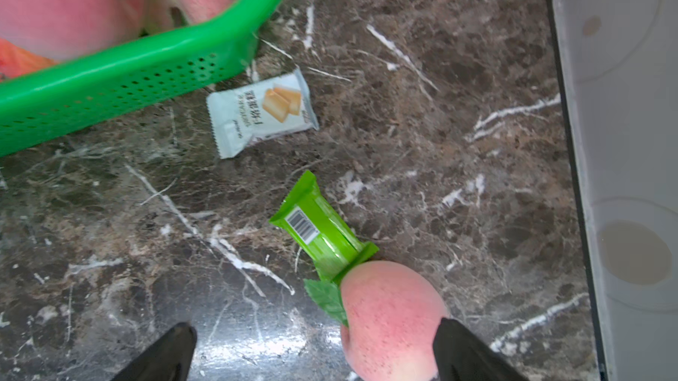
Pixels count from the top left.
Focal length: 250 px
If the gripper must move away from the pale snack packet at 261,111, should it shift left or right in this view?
right

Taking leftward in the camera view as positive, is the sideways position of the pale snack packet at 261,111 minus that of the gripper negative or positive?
positive

